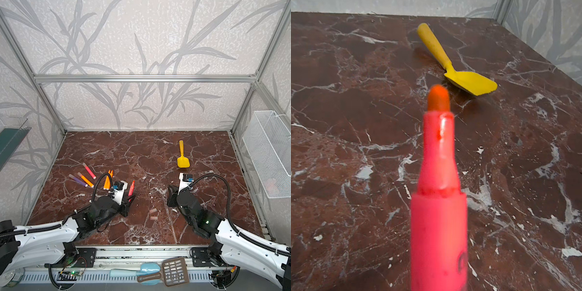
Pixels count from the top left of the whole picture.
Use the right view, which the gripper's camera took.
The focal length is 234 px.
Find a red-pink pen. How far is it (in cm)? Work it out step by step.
Pixel: (438, 241)
Opposite edges: (410, 234), (467, 234)
Apparent size = 467 - 410 = 57 px
Actual size ~ 1.4 cm
Depth = focal length * actual size / apparent size = 234 * 1.4 / 57 = 5.7 cm
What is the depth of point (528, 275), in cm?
23.0
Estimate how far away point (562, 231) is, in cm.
27.4
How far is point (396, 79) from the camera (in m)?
0.375
